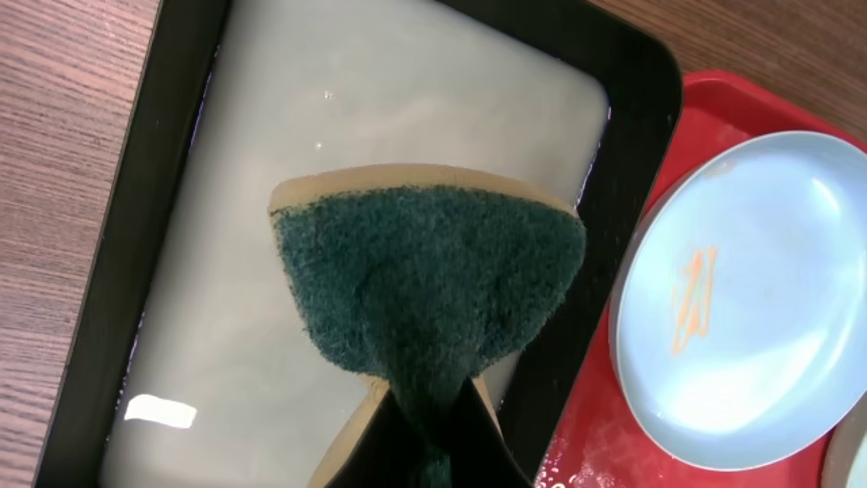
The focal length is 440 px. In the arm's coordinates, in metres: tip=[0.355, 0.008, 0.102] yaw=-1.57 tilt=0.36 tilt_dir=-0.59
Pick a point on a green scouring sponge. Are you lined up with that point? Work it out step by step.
Green scouring sponge: at (431, 251)
Going straight down, the gripper lands at: (381, 280)
Gap right in the image ≈ -0.004 m
Gap up in the image ≈ 0.036 m
Image right, in the arm's axes = (cos(yaw), sin(yaw)) = (cos(-1.57), sin(-1.57)) = (0.001, -1.000)
Image up, in the arm's axes = (-sin(yaw), cos(yaw)) = (1.000, 0.001)
Move = gap right × image right + gap up × image up = -0.004 × (0.001, -1.000) + 0.036 × (1.000, 0.001) = (0.036, 0.004) m
Goal = tip + move = (0.355, 0.008) + (0.036, 0.004) = (0.391, 0.012) m
Distance to move = √(0.036² + 0.004²) = 0.036 m
Lined up (within 0.02 m)? 0.036 ≥ 0.02, so no
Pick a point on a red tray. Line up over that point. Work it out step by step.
Red tray: at (603, 454)
Going straight down, the gripper lands at: (381, 280)
Gap right in the image ≈ 0.125 m
Gap up in the image ≈ -0.108 m
Image right, in the arm's axes = (cos(yaw), sin(yaw)) = (cos(-1.57), sin(-1.57)) = (0.001, -1.000)
Image up, in the arm's axes = (-sin(yaw), cos(yaw)) = (1.000, 0.001)
Move = gap right × image right + gap up × image up = 0.125 × (0.001, -1.000) + (-0.108) × (1.000, 0.001) = (-0.108, -0.125) m
Goal = tip + move = (0.355, 0.008) + (-0.108, -0.125) = (0.247, -0.117) m
Distance to move = √((-0.108)² + (-0.125)²) = 0.165 m
Lined up before the move (within 0.02 m)? 0.165 ≥ 0.02, so no
